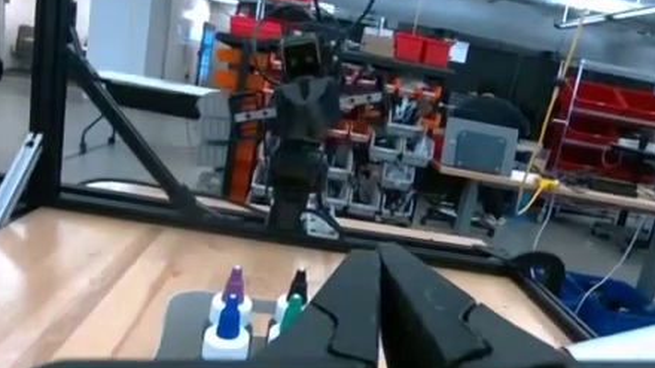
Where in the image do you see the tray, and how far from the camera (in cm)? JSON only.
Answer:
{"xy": [186, 313], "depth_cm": 36.5}

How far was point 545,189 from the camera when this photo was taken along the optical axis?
2.288 meters

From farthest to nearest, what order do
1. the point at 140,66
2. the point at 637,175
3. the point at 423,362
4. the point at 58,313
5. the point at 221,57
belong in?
the point at 140,66 > the point at 637,175 > the point at 221,57 > the point at 58,313 > the point at 423,362

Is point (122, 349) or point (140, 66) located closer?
point (122, 349)

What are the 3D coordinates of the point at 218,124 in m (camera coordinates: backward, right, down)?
(-2.709, -0.608, -0.332)

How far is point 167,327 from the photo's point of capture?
0.350 m

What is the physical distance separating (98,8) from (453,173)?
393.1 cm

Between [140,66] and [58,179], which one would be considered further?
[140,66]

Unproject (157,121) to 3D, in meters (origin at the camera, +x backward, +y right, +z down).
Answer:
(-3.663, -1.283, -0.472)

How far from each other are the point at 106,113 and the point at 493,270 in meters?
0.628

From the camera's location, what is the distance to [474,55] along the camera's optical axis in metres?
4.400

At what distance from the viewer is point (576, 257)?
11.025ft

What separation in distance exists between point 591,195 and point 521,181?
0.421 m

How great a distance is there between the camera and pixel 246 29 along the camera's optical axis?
2715 mm

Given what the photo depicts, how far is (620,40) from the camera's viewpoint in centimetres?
463.8

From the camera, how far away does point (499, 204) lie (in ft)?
11.266

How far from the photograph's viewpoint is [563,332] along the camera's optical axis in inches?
23.82

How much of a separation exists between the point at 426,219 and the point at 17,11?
153.04 inches
